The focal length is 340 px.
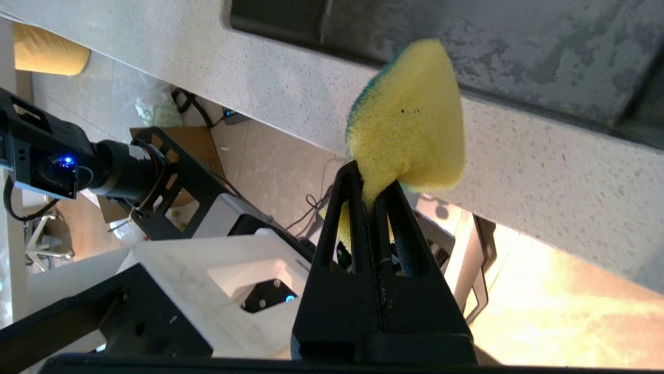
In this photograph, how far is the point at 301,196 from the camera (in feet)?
4.83

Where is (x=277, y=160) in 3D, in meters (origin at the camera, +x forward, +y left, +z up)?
(1.525, 0.254, 0.129)

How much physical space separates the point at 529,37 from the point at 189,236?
564mm

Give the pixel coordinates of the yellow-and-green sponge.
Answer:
(409, 119)

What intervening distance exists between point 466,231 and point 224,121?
126.0 cm

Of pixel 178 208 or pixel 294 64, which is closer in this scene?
pixel 294 64

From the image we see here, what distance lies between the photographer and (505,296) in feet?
3.72

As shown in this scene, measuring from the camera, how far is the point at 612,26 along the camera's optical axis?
1.300 feet

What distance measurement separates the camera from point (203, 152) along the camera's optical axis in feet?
5.39

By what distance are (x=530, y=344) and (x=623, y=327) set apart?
0.857ft

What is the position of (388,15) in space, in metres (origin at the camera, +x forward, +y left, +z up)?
(0.538, -0.089, 0.278)

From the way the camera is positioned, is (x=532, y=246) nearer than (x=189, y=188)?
No

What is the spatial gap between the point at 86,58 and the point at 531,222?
2706 mm

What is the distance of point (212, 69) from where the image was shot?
46.5 centimetres

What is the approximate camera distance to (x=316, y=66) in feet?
1.25

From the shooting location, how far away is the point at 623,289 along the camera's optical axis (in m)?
0.99

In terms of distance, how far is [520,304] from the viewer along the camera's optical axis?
3.648ft

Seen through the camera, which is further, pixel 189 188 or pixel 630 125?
pixel 189 188
